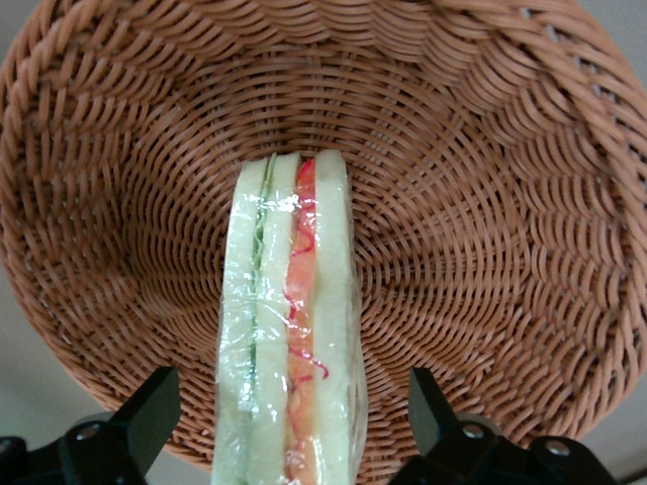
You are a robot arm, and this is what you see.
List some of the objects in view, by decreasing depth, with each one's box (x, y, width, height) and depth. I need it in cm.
1. brown wicker basket: [0, 0, 647, 483]; 17.4 cm
2. wrapped sandwich: [212, 151, 155, 334]; 13.9 cm

